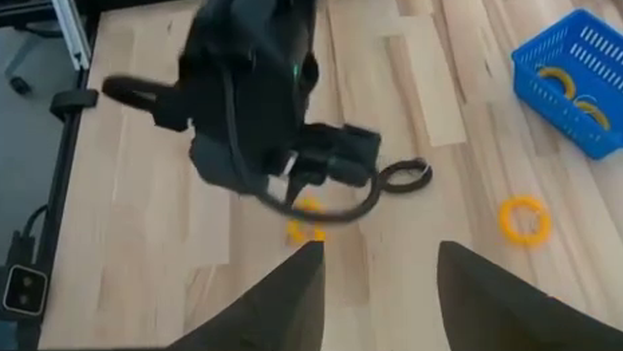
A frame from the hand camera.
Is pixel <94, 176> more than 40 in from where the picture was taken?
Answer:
No.
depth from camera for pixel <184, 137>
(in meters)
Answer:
About 0.539 m.
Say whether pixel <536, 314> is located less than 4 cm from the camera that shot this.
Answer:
No.
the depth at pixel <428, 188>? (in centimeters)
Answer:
About 46.2 cm.
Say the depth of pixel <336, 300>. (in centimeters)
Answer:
About 42.2 cm.
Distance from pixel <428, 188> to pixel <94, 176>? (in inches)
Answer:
About 15.3 in.
